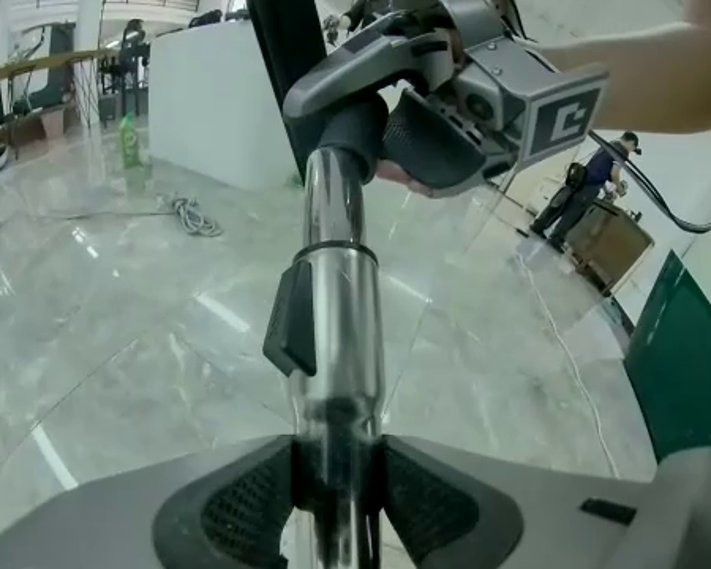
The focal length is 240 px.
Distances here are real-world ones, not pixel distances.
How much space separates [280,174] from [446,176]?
2.846ft

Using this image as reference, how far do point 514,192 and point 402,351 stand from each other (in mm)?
4741

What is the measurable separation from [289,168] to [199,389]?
861mm

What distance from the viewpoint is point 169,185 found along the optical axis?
2.259 feet

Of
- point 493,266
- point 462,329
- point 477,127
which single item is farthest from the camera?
point 493,266

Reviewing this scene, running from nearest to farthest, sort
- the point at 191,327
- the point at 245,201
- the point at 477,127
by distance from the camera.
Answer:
1. the point at 477,127
2. the point at 191,327
3. the point at 245,201

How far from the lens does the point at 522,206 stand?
149.14 inches

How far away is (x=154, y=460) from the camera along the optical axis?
0.580 feet

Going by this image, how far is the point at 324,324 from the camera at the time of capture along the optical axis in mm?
102

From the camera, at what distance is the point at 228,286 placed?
42.9cm

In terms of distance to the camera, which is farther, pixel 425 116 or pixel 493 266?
pixel 493 266

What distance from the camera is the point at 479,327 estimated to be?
0.60 metres

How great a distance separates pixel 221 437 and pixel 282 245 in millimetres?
458

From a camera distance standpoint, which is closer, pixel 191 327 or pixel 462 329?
pixel 191 327

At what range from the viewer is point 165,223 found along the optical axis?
51.9cm

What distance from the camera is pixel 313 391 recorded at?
94 mm

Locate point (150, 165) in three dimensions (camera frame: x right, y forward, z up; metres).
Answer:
(-0.877, 0.803, 0.564)

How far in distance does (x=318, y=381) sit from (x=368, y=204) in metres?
1.01

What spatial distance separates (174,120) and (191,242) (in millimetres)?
746

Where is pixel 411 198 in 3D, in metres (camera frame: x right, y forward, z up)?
(0.325, 1.362, 0.502)

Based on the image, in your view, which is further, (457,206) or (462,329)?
(457,206)

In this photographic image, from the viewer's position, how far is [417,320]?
1.759 feet

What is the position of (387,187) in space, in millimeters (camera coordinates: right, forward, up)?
(192, 1382, 573)
